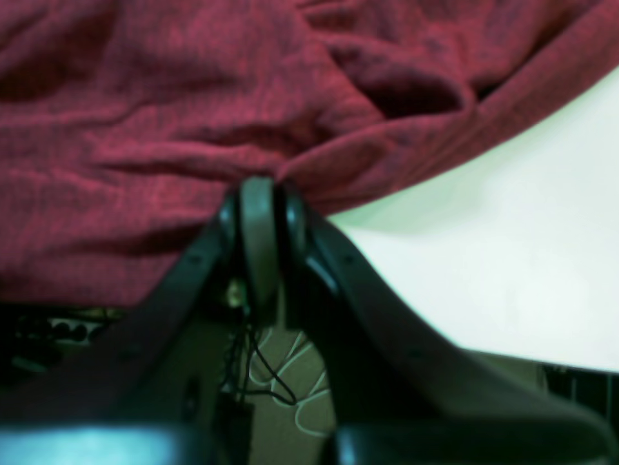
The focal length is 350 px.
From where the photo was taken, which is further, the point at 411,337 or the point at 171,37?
the point at 171,37

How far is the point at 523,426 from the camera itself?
0.131ft

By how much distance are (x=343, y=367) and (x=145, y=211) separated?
0.090 meters

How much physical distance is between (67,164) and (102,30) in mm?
51

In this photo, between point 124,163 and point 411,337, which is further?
point 124,163

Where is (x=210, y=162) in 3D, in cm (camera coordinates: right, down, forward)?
(-3.7, -2.6, 12.9)

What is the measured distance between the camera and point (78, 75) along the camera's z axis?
0.127 m

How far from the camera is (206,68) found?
0.127 meters

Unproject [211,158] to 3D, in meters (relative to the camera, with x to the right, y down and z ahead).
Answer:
(-0.037, -0.028, 0.129)

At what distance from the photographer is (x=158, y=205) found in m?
0.126

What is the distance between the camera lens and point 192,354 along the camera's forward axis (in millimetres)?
69

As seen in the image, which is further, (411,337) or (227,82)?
(227,82)

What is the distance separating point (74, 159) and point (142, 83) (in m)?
0.039

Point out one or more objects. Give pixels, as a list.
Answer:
- counter [539,227]

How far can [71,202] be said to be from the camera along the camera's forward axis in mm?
123

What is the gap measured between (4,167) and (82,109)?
1.46 inches

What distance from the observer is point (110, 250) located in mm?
125

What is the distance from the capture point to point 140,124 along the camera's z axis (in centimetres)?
13.0
